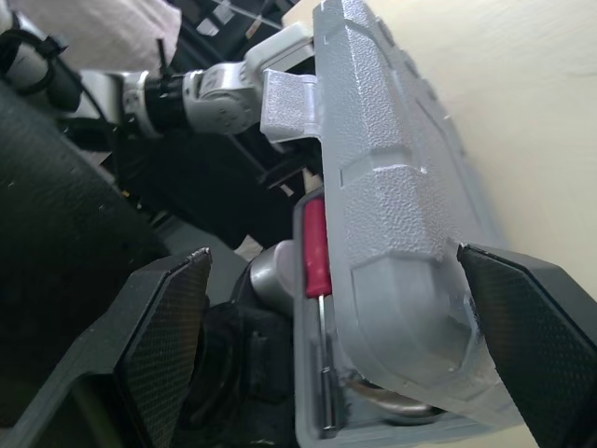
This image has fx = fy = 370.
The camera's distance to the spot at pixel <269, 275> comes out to 0.43 metres.
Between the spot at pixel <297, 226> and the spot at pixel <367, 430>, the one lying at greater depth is the spot at pixel <297, 226>.
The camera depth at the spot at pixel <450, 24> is 0.34 metres.
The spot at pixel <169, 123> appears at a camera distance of 0.35 metres.
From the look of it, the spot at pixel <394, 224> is 0.10 metres from the camera.
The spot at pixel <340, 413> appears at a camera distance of 0.21 metres.
